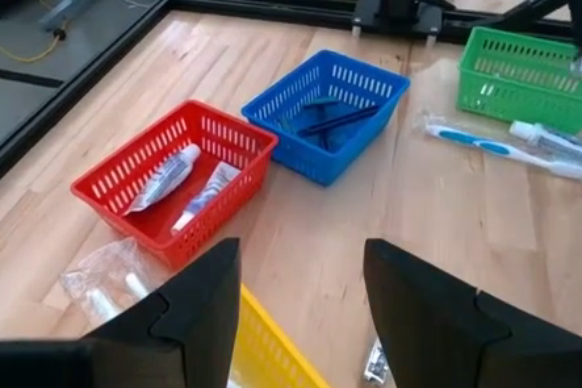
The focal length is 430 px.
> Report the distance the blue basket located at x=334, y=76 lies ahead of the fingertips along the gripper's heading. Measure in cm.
41.0 centimetres
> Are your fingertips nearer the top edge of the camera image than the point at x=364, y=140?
no
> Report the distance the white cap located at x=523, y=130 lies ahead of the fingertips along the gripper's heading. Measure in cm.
34.6 centimetres
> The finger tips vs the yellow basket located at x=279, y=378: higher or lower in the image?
higher
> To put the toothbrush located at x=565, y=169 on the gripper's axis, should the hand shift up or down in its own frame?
down
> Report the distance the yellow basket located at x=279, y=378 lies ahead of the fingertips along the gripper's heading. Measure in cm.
10.9 centimetres
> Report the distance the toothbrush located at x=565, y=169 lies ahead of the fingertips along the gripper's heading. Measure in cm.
30.2 centimetres
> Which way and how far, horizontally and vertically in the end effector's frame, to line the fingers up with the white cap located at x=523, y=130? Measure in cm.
right by 26.1 centimetres / down by 4.2 centimetres
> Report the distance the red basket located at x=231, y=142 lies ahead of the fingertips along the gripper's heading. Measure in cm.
30.9 centimetres
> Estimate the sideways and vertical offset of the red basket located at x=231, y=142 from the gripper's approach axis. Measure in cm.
left by 4.5 centimetres / down by 4.6 centimetres
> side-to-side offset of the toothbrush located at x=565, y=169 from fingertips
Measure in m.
right by 0.284 metres
